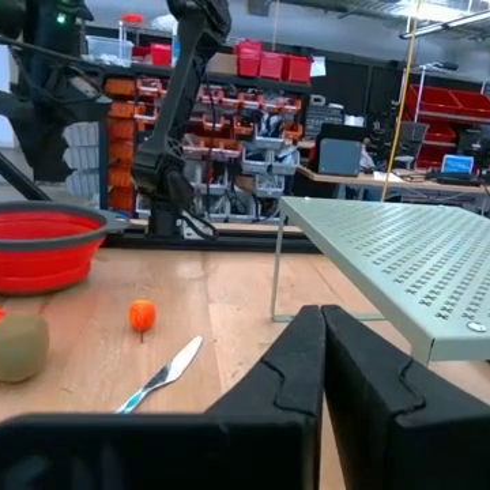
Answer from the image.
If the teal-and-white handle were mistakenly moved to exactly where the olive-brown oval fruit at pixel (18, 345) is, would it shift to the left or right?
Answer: Left
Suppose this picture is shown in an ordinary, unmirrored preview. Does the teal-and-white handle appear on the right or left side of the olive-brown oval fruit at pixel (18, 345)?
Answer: Right
